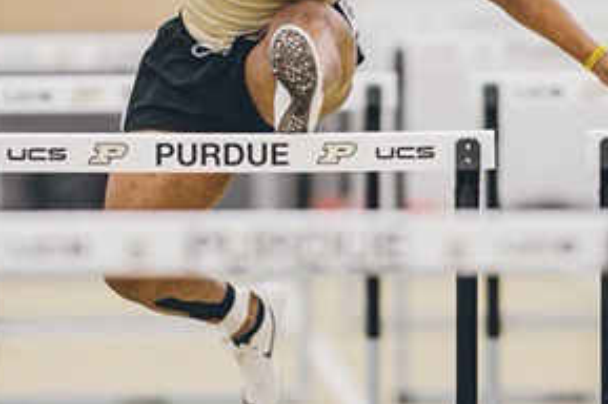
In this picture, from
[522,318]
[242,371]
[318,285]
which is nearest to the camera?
[242,371]

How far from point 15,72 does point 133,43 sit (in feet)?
13.5

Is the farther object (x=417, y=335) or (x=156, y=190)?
(x=417, y=335)

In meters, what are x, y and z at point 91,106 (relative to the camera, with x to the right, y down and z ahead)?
(-0.71, -0.32, 13.51)

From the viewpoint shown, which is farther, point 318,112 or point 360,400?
point 360,400

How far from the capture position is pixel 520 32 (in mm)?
22370

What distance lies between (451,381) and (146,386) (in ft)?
4.35

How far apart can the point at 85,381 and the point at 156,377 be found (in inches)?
13.1

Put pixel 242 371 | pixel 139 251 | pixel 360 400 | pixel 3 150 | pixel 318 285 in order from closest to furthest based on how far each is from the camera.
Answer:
pixel 139 251, pixel 3 150, pixel 242 371, pixel 360 400, pixel 318 285

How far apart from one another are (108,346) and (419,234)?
1204cm

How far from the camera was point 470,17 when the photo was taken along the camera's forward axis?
23.3 meters

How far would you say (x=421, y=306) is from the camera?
72.7 ft

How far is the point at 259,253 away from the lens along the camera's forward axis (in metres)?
7.75

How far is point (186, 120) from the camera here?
10.9m

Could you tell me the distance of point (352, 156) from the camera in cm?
956

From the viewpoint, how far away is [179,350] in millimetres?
19614

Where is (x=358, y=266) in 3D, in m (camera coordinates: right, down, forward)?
(0.11, 0.12, 7.85)

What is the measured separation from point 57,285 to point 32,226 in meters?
16.3

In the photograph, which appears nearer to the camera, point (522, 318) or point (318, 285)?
point (522, 318)

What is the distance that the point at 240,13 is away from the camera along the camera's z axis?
36.0 ft

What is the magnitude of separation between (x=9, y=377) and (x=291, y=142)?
880cm

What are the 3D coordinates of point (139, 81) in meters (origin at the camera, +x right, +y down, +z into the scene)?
(-0.46, -0.34, 11.24)

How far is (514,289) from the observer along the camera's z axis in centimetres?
2341
